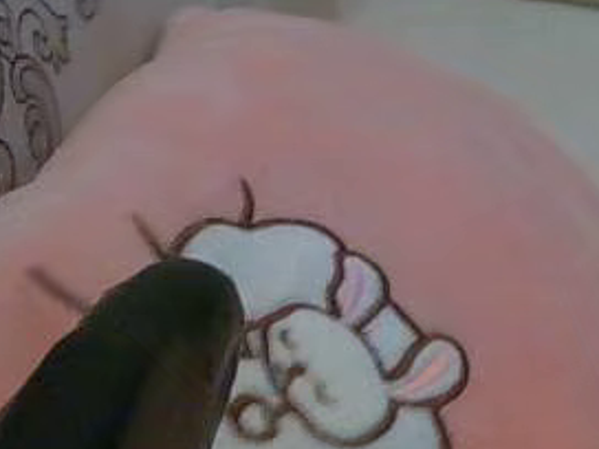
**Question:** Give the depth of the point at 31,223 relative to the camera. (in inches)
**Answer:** 9.0

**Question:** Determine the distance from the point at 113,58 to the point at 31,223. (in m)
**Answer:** 0.208

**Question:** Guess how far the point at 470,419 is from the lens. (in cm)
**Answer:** 20.4

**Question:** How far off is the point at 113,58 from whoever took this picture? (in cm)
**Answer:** 42.1

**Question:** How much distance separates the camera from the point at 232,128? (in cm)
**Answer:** 28.2

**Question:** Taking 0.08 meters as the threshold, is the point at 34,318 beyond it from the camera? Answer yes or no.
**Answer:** yes

